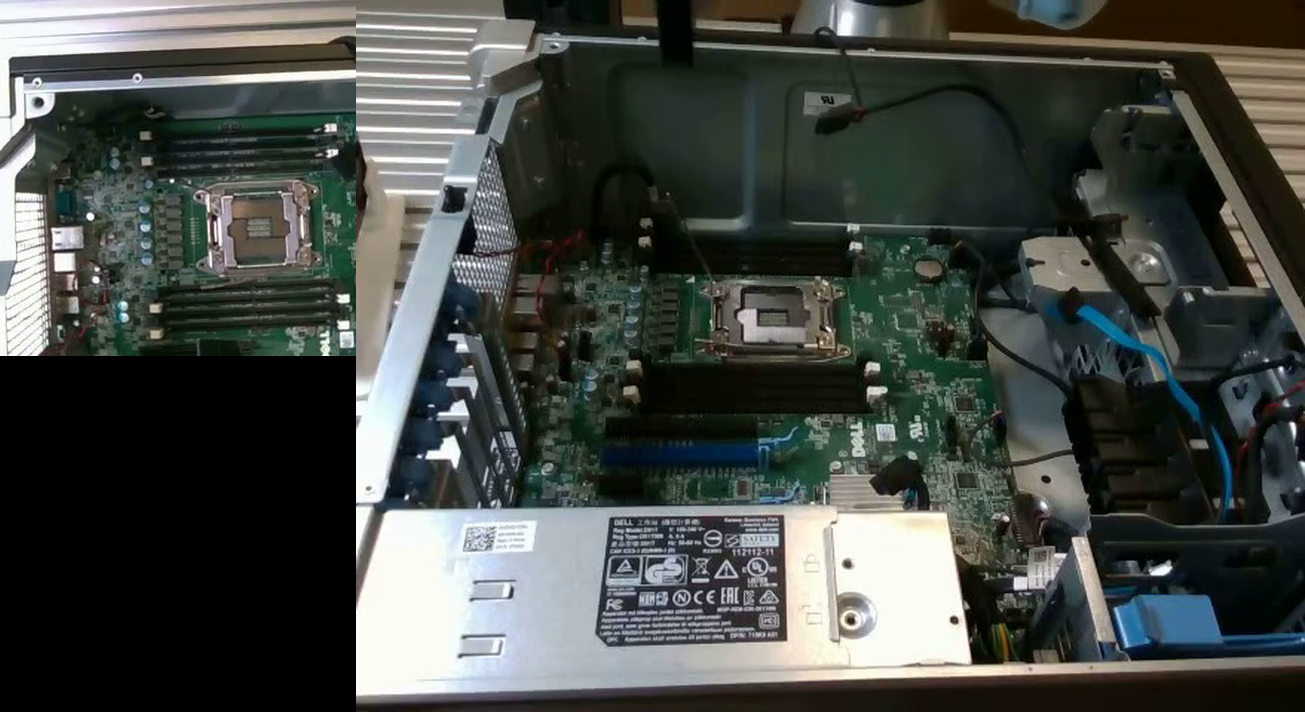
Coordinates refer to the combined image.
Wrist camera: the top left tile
(1) i need the depth for the ram located at (250,159)
Measure in cm. Roughly is fine. Format: JSON
Solution: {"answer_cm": 37}
(2) Tell me the distance from the viewpoint to the computer case located at (162,75). Measure in cm. Roughly is fine. Format: JSON
Solution: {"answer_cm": 23}
(3) Length of the straight line joining the computer case located at (162,75) and the surface at (6,112)? Measure in cm. Roughly is fine. Format: JSON
Solution: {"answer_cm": 8}
(4) Give me the range from the camera to the surface at (265,30). Measure in cm. Roughly is fine. Format: JSON
Solution: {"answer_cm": 40}
(5) please estimate depth for the surface at (52,146)
Measure in cm. Roughly is fine. Format: JSON
Solution: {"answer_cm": 28}
(6) What distance is the surface at (37,206) from the camera at? Measure in cm. Roughly is fine. Format: JSON
Solution: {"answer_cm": 32}
